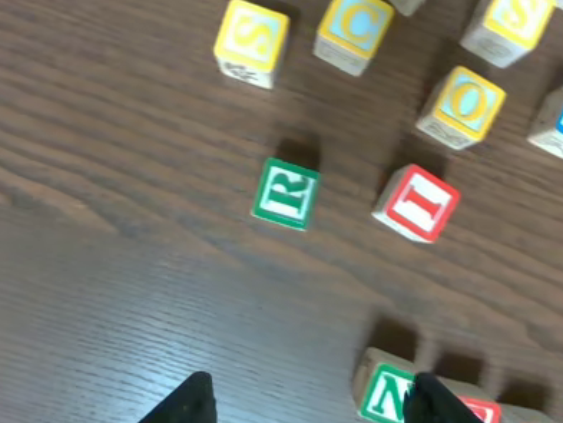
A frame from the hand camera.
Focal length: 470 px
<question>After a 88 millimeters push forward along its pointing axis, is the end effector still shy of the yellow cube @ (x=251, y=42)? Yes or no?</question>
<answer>Yes</answer>
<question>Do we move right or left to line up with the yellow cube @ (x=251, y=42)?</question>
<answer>left</answer>
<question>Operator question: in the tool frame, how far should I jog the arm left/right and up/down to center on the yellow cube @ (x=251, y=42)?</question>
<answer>27 millimeters left; 57 millimeters up</answer>
